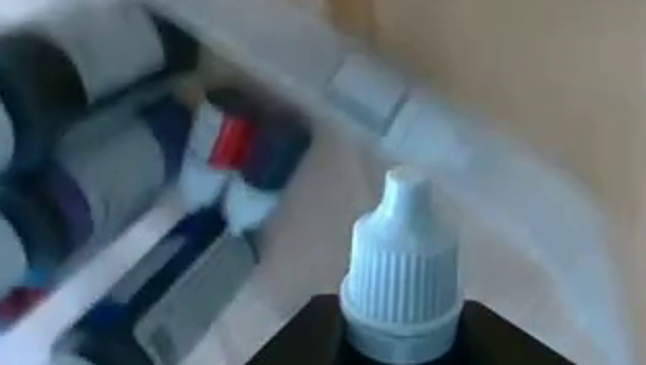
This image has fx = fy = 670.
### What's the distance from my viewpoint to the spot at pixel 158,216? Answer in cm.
Roughly 26.2 cm.

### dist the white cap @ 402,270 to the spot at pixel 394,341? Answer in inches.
Roughly 0.4 in.

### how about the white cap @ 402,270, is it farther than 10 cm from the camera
Nope.

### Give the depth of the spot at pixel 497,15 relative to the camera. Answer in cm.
Roughly 18.8 cm.

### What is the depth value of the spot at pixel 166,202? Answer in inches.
Roughly 10.1 in.

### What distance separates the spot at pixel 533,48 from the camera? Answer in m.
Roughly 0.189 m.

